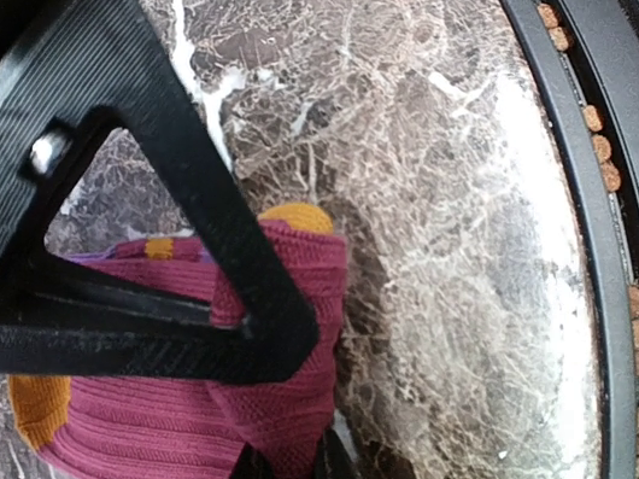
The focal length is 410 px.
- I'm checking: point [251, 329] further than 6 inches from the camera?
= no
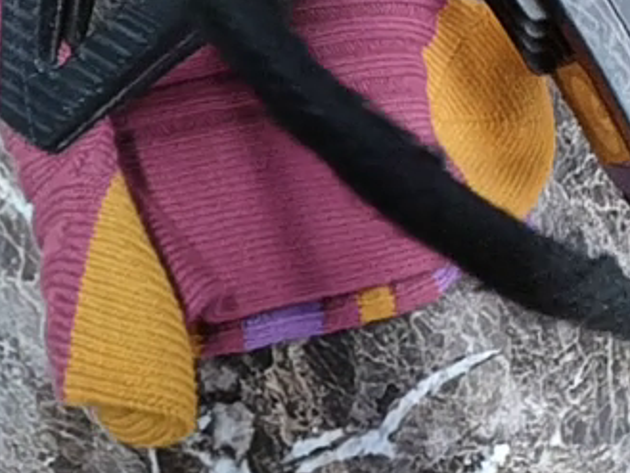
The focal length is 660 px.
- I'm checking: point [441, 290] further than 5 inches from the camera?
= yes
